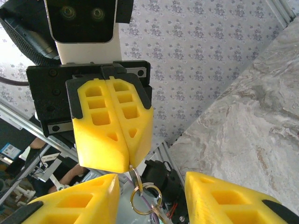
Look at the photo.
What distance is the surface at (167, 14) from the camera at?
69 cm
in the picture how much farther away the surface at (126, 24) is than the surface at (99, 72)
54 cm
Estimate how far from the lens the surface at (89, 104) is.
11 cm
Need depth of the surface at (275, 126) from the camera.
45 cm
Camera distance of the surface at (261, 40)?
77 cm
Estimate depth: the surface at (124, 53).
71 cm
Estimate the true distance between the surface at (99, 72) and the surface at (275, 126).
47 cm
